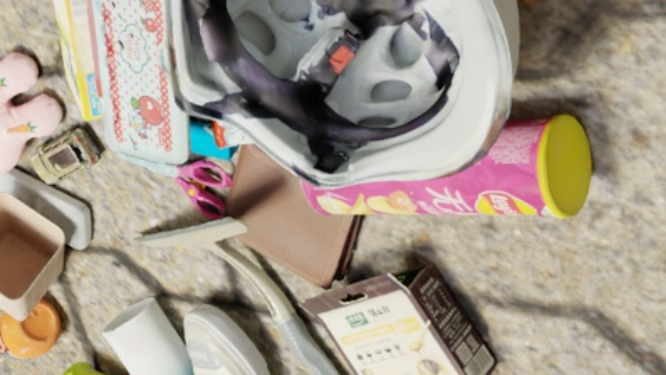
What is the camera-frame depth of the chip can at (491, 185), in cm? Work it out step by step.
Edges: (301, 183), (590, 183)
Physical span parallel to the image plane ~ 21.5 cm
Span in pixels = 590 - 301 = 289 px
Focal length ~ 1270 px
Distance from the camera = focal length * physical span / span in pixels = 1270 * 21.5 / 289 = 94.5 cm
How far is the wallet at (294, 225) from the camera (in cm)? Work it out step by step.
Edges: (231, 182), (350, 263)
Physical span parallel to the image plane ~ 12.3 cm
Span in pixels = sqrt((350 - 231)**2 + (263 - 182)**2) = 144 px
Distance from the camera = focal length * physical span / span in pixels = 1270 * 12.3 / 144 = 108.5 cm
